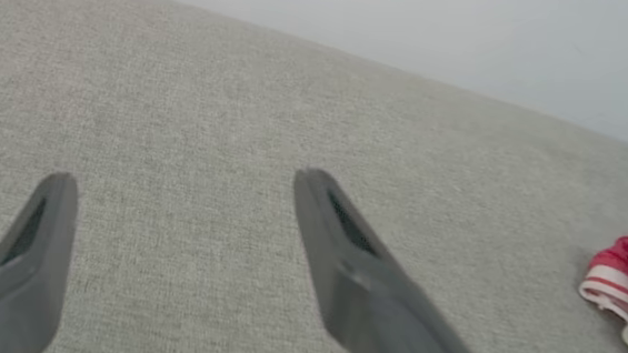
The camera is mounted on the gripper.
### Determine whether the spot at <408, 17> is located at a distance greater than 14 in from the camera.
Yes

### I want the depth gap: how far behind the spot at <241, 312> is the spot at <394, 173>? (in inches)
About 4.1 in

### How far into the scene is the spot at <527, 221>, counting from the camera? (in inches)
About 13.4 in

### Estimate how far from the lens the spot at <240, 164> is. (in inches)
About 11.0 in

